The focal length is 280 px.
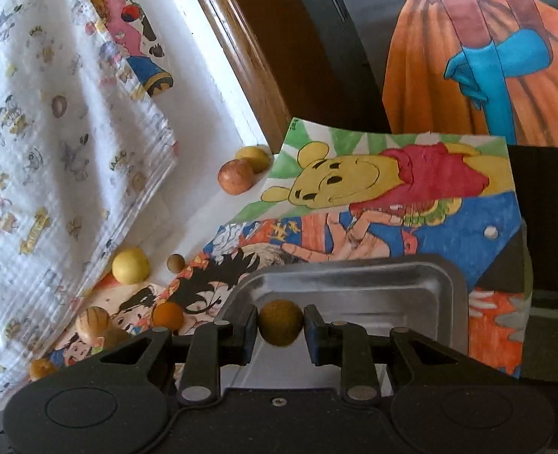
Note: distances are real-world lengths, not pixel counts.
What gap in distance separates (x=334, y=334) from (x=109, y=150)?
1.355 ft

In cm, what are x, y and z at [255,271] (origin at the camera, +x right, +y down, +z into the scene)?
(-2.2, 4.3, 27.2)

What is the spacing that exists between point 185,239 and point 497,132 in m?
0.656

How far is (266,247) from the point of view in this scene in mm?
319

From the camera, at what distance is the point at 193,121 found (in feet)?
1.640

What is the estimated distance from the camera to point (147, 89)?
0.418 meters

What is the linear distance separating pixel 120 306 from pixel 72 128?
0.279 metres

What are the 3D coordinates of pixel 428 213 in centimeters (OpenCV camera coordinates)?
(12.3, -1.3, 20.9)

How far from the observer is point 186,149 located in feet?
1.625

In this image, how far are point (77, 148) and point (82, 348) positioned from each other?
0.294m

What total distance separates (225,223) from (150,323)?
196 mm

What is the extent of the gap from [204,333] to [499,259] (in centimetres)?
19.1

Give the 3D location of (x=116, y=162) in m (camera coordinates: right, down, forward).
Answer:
(-0.243, -0.100, 0.367)

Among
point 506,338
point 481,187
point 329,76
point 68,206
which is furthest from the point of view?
point 329,76

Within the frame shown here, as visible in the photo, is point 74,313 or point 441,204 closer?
point 441,204

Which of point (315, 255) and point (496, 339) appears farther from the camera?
point (315, 255)

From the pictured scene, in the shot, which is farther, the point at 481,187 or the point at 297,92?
the point at 297,92

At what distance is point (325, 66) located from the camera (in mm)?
570

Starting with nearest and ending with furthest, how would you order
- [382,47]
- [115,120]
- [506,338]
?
1. [506,338]
2. [115,120]
3. [382,47]

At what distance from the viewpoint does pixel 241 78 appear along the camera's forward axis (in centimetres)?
47.7

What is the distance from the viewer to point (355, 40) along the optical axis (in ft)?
1.662

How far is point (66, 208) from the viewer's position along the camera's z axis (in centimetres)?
31.8

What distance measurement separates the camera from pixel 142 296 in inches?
13.85
